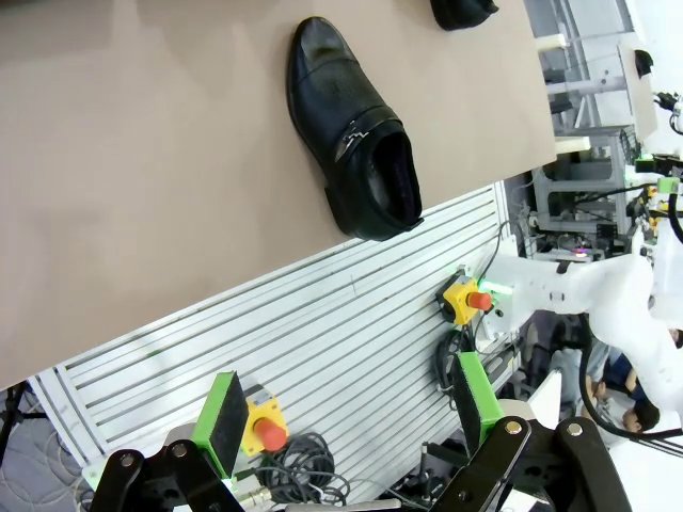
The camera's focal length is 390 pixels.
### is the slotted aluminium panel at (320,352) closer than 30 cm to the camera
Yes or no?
No

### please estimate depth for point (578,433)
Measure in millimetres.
84 mm

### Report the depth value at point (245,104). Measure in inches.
15.0 in

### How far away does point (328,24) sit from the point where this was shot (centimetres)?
39.7 cm

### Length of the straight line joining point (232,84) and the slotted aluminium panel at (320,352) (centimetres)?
44.5 cm

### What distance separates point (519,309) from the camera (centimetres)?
82.5 cm

